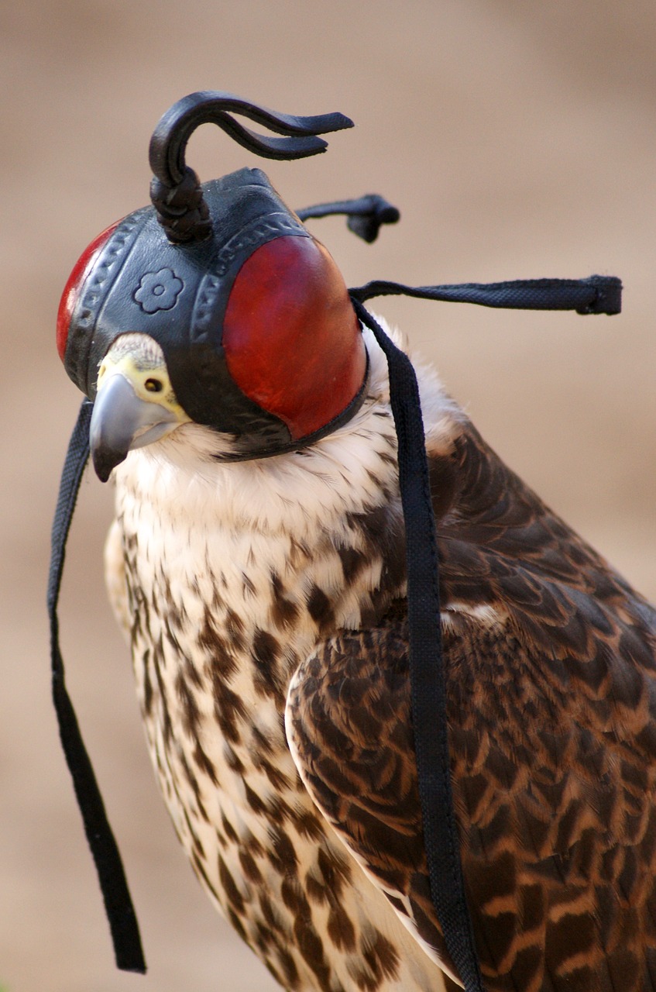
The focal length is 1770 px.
Longest visible extent of the leather falconry hood near (269,397)? Give it in mm. A rough figure will do. Answer: approximately 175 mm
